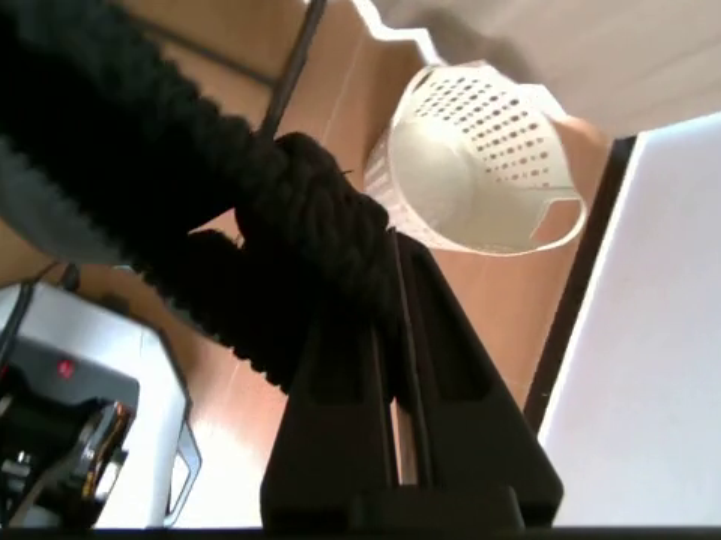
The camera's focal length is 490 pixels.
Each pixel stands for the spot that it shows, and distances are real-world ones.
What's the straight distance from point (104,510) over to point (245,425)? 372 millimetres
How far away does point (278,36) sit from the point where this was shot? 1207 millimetres
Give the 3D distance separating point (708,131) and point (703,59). 239 millimetres
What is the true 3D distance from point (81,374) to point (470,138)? 1033 millimetres
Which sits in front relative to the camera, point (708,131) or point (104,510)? point (104,510)
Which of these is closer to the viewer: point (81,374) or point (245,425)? point (81,374)
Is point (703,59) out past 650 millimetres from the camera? yep
